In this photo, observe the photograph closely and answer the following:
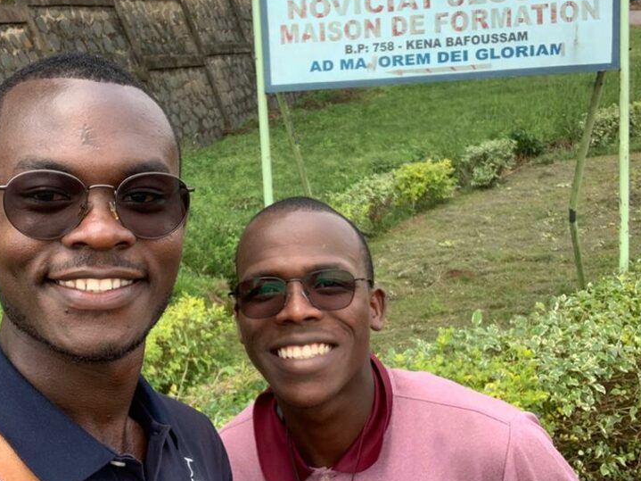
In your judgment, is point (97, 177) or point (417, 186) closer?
point (97, 177)

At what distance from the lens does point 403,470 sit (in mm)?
1735

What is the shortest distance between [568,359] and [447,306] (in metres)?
2.78

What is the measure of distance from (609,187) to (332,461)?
8.73 m

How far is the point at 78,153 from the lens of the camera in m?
1.23

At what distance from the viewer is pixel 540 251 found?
7538 millimetres

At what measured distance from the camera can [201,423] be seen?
5.20 feet

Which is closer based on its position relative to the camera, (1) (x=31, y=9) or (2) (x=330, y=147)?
(1) (x=31, y=9)

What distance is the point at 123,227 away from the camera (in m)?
1.27

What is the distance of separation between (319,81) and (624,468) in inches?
107

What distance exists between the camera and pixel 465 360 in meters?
3.46

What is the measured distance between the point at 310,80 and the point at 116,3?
31.9ft

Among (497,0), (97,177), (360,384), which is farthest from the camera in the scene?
(497,0)

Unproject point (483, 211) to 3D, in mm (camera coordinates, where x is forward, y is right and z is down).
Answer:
(9281, 1734, -305)

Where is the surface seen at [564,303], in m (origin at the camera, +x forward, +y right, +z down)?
(4.29, 1.19, 0.31)

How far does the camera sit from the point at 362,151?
13.0m

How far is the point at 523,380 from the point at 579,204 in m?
6.35

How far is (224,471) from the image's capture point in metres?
1.59

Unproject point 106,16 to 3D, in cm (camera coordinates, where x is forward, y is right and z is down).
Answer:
(1352, -340, -356)

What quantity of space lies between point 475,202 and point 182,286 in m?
4.65

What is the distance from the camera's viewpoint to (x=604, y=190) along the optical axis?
9755 millimetres

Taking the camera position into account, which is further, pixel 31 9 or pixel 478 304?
pixel 31 9

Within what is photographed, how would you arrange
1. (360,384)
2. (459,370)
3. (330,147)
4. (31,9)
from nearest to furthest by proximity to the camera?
(360,384) → (459,370) → (31,9) → (330,147)
